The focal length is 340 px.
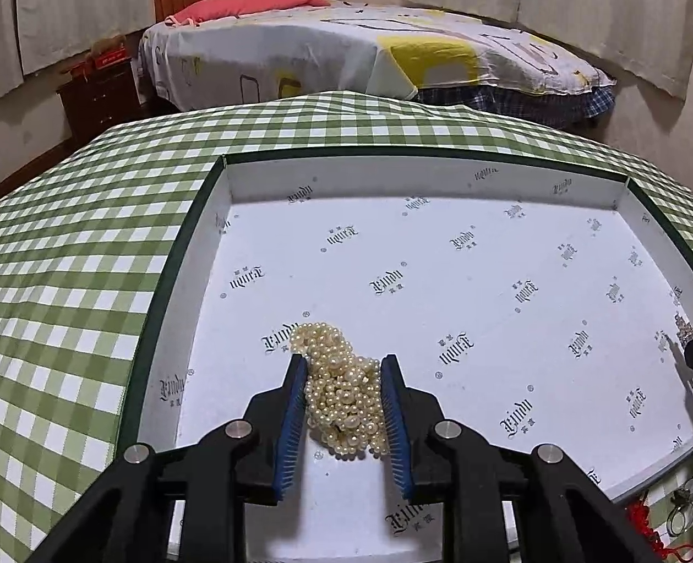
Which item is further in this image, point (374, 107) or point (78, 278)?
point (374, 107)

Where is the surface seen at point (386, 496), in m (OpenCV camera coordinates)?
(0.014, 0.076, 0.103)

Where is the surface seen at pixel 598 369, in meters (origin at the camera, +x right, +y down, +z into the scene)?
(0.128, 0.045, 0.133)

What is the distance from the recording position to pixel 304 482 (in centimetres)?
10.6

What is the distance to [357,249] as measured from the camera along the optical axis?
18.6 centimetres

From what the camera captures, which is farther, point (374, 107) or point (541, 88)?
point (541, 88)

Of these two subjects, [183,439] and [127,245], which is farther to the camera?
[127,245]

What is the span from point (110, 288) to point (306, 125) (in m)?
0.229

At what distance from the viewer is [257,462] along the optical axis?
0.214 ft

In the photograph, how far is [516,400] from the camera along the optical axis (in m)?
0.126

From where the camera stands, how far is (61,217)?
220mm

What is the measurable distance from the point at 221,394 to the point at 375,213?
0.451ft

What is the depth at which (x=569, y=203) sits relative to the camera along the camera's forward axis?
8.89 inches

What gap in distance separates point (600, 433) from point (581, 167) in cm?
19.7

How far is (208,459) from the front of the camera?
0.201ft

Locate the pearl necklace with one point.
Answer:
(345,395)

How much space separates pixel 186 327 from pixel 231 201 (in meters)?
0.103

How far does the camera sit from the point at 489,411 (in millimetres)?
124

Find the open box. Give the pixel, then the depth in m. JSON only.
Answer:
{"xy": [456, 279], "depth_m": 0.172}
